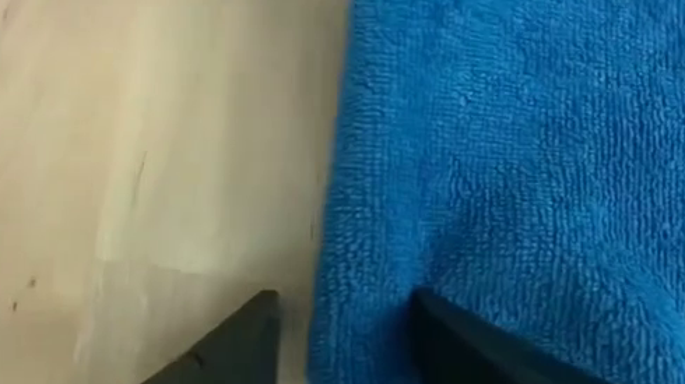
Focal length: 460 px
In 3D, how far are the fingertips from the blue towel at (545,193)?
5 centimeters

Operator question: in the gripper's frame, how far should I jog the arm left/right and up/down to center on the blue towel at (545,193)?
right: 4 centimeters, then up: 3 centimeters

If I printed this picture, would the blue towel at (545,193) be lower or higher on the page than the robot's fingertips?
higher

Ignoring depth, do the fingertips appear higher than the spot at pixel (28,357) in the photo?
yes

